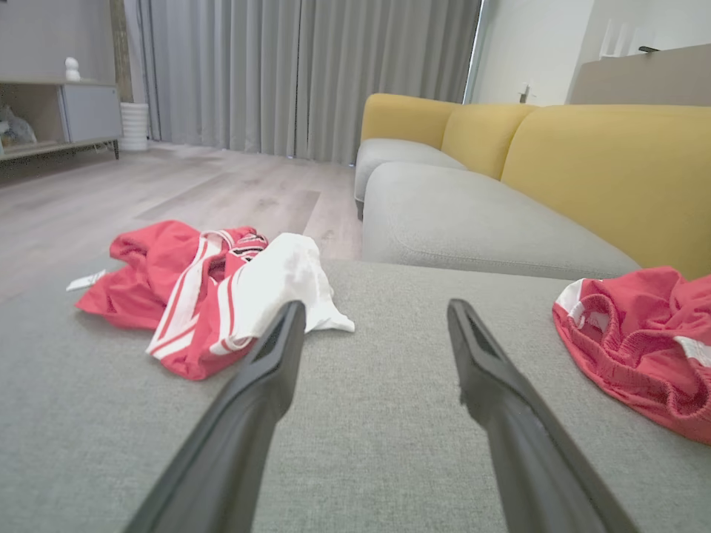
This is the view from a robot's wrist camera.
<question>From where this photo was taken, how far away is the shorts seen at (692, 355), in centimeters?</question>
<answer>It's roughly 22.6 cm from the lens.</answer>
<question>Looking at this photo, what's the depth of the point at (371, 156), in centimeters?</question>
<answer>The depth is 189.8 cm.</answer>
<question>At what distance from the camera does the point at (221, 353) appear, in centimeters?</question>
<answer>It's 24.2 cm away.</answer>
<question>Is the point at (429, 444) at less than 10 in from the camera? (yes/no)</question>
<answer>yes</answer>
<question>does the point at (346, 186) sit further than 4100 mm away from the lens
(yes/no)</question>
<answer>no</answer>
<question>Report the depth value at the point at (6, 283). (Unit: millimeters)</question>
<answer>About 1039 mm.</answer>
